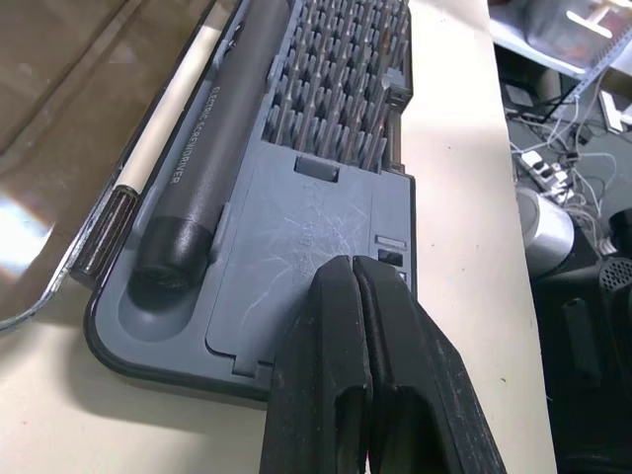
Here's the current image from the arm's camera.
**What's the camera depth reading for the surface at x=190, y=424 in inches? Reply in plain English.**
The surface at x=190, y=424 appears at a camera distance of 3.6 inches.

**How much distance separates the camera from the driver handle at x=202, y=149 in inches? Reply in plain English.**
The z-distance from the camera to the driver handle at x=202, y=149 is 4.3 inches.

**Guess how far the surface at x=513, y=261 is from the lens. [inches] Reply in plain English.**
The distance between the lens and the surface at x=513, y=261 is 6.1 inches.

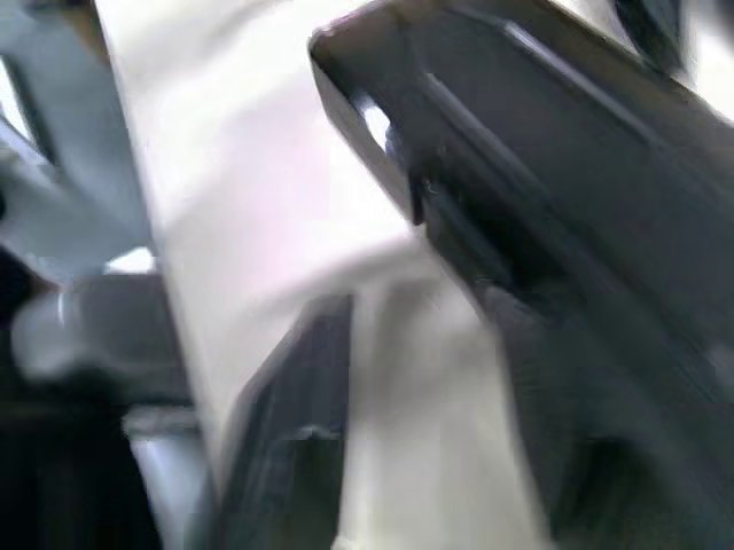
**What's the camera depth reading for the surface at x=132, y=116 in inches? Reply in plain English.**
The surface at x=132, y=116 appears at a camera distance of 7.1 inches.

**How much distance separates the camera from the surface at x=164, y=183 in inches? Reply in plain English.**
The z-distance from the camera to the surface at x=164, y=183 is 6.3 inches.

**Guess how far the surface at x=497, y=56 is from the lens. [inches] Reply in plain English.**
The distance between the lens and the surface at x=497, y=56 is 4.4 inches.

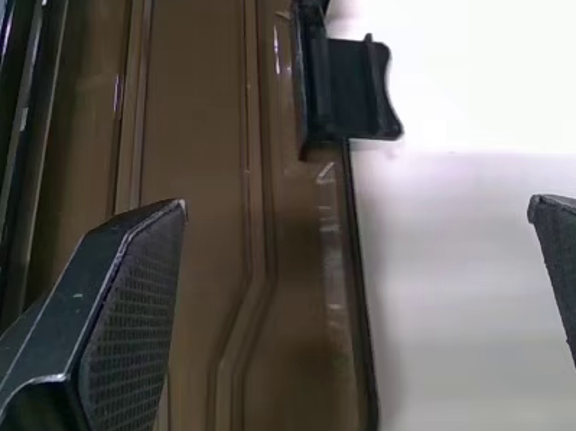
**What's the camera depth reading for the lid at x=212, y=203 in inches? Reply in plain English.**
The lid at x=212, y=203 appears at a camera distance of 5.8 inches.

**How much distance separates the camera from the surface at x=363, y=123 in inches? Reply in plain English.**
The z-distance from the camera to the surface at x=363, y=123 is 6.2 inches.

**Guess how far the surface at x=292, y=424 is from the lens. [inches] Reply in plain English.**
The distance between the lens and the surface at x=292, y=424 is 5.0 inches.

